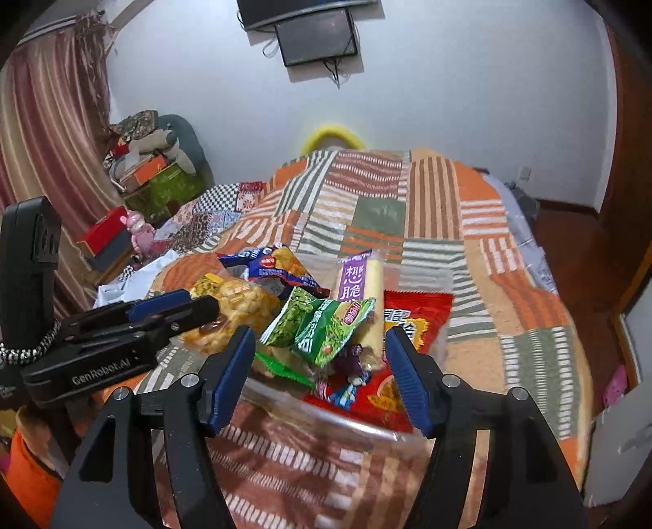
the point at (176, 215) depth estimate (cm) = 109.2
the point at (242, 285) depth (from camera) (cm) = 21.4
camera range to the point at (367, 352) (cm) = 15.7
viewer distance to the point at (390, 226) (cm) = 49.5
